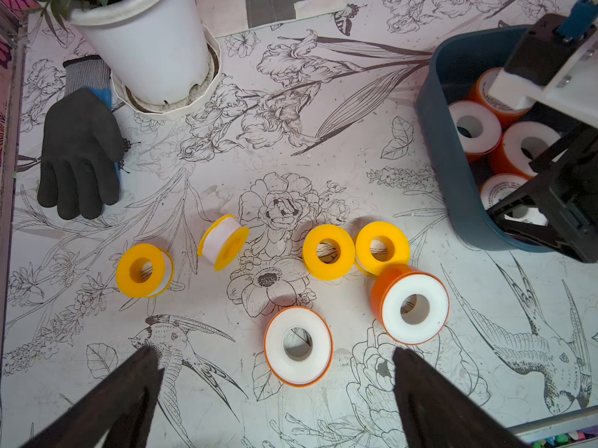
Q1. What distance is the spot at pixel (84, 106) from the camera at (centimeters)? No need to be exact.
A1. Around 32 centimeters.

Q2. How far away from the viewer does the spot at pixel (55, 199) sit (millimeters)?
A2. Around 307 millimeters.

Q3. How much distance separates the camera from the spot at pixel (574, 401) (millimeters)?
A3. Around 281 millimeters.

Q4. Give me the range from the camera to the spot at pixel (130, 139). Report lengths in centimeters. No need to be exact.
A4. Around 34 centimeters.

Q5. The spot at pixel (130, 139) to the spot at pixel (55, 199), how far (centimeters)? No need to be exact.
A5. Around 12 centimeters.

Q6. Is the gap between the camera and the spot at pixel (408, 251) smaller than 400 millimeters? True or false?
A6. True.

